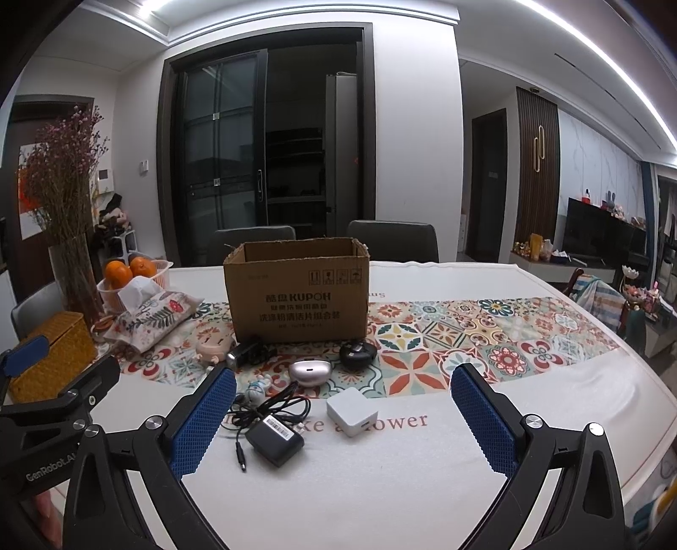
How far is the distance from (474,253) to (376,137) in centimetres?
274.1

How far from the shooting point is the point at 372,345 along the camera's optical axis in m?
0.403

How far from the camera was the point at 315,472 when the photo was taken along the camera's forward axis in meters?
0.226

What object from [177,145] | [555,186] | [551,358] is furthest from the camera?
[555,186]

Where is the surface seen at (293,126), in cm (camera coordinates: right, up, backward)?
(-61.7, 209.8, -279.9)

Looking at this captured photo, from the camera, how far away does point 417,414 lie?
0.298 metres

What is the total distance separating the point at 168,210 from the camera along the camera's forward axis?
1580mm

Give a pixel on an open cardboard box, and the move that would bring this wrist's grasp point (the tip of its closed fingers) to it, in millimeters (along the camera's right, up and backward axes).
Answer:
(295,291), offset (-73, 36, -267)

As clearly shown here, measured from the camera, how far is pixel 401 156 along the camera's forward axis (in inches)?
57.11

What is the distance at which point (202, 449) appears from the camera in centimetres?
7.1

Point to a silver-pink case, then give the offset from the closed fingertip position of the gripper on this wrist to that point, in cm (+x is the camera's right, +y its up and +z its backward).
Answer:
(309, 369), offset (-4.7, -7.0, -21.5)

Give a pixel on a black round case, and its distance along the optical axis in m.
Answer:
(359, 355), 0.378 m

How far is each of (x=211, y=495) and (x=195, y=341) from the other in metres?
0.321

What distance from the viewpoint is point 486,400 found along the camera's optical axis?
0.078 metres

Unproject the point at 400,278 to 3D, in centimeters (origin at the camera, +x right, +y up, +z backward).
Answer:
(16.8, 3.8, -73.9)

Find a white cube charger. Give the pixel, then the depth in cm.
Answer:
(352, 410), 28.4 cm

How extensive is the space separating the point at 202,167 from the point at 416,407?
1.964 metres

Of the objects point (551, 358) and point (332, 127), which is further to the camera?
point (332, 127)

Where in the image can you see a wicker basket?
[55, 355]

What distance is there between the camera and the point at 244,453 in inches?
9.44

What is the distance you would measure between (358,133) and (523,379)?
68.44 inches

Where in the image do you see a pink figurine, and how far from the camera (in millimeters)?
(213, 345), 373 millimeters

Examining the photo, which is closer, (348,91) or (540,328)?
(540,328)
